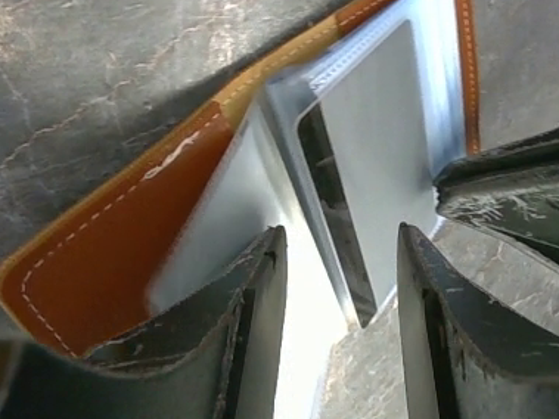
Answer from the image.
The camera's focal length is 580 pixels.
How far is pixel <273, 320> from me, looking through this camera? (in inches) 4.8 in
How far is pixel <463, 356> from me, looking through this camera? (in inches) 2.9 in
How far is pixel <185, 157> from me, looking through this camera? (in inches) 5.4 in
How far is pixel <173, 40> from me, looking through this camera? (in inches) 5.0 in
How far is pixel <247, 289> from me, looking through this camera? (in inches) 4.1 in
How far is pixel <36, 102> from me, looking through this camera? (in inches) 4.4 in
